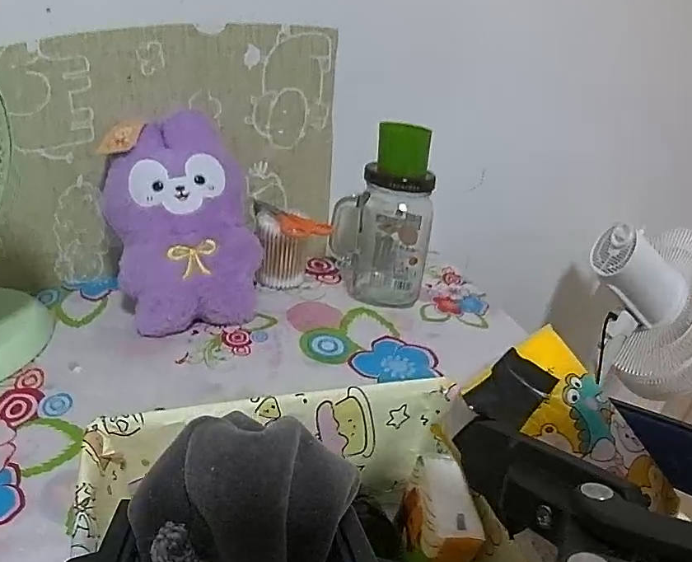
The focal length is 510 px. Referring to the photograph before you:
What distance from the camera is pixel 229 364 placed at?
0.42 m

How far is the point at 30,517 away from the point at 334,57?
0.53 meters

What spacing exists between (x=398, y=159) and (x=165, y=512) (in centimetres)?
44.0

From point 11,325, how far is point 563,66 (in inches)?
30.73

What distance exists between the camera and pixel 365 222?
508mm

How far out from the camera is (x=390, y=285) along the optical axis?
0.52 metres

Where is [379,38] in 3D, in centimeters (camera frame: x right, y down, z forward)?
(5.2, -28.5, 54.8)

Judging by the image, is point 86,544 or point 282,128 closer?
point 86,544

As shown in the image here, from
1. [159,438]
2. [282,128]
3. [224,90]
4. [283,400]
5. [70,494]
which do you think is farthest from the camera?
[282,128]

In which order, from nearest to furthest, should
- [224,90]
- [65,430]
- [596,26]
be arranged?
[65,430] < [224,90] < [596,26]

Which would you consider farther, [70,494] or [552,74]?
[552,74]

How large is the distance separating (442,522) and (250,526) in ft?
0.50

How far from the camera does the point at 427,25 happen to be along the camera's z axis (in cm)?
56.3

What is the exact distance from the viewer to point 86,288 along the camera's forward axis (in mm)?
515

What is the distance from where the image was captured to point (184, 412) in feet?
0.74

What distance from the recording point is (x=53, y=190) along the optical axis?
1.557 ft

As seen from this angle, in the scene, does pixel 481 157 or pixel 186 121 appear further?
pixel 481 157

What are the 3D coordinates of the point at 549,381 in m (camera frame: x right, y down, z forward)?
(0.060, 0.026, 0.137)

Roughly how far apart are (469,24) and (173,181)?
42.6 cm

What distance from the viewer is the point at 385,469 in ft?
0.91

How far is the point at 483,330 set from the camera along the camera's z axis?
52.4 centimetres

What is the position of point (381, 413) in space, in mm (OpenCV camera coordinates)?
(20, 69, 261)

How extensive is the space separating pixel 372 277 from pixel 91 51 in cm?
37.0
